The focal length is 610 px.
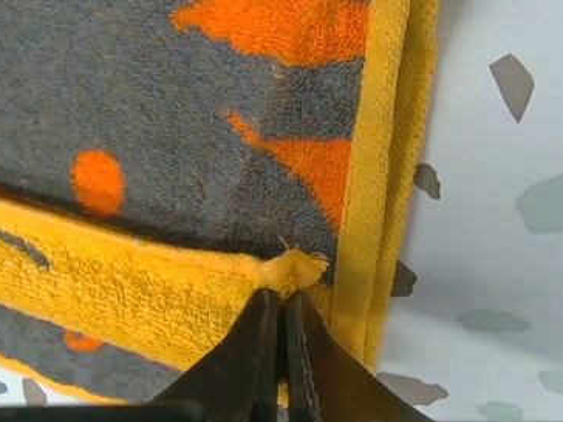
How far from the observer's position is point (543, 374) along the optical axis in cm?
15.0

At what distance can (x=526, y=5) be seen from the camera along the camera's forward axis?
4.62 inches

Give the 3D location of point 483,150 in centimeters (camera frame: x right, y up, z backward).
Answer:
(4.4, 1.3, -13.2)

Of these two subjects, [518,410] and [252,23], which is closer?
[252,23]

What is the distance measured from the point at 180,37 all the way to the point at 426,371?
0.107m

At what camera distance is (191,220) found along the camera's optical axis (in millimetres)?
162

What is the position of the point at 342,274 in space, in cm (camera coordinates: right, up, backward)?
(1.5, -1.6, -14.8)

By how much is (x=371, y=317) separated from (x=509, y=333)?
0.034 m

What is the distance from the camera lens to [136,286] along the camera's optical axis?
0.167 m

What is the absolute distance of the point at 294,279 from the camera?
15.0cm

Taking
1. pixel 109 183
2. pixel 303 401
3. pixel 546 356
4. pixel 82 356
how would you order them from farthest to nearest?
pixel 82 356 > pixel 109 183 > pixel 546 356 > pixel 303 401

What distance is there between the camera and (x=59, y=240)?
172mm

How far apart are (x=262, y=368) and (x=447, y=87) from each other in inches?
2.85

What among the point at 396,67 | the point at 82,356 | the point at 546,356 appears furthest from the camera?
the point at 82,356

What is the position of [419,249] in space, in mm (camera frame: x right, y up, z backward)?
(34, -10, -148)

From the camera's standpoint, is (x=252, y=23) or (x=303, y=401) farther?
(x=252, y=23)

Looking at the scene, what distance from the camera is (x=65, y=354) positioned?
0.690 ft

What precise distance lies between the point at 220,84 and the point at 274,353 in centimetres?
6.6

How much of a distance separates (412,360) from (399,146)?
0.063 m

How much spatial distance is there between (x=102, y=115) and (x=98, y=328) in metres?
0.063

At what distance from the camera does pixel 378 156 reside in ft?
0.438

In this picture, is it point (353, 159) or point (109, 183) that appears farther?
point (109, 183)

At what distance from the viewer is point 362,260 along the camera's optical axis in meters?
0.145
